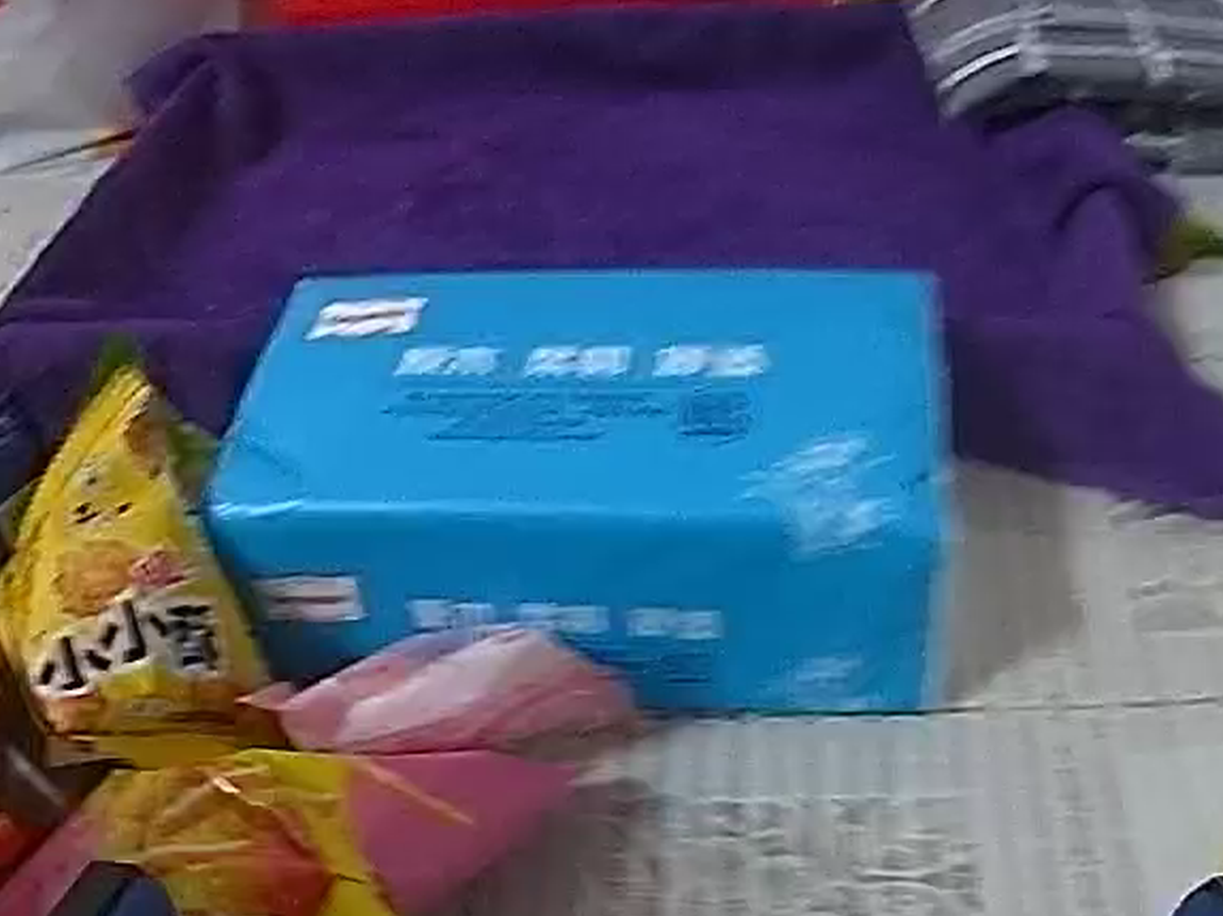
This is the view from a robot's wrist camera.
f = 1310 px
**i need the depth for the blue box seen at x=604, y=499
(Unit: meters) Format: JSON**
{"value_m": 0.252}

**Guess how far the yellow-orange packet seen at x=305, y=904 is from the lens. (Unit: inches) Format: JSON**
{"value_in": 7.5}

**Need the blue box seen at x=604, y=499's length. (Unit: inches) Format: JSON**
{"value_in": 6.0}

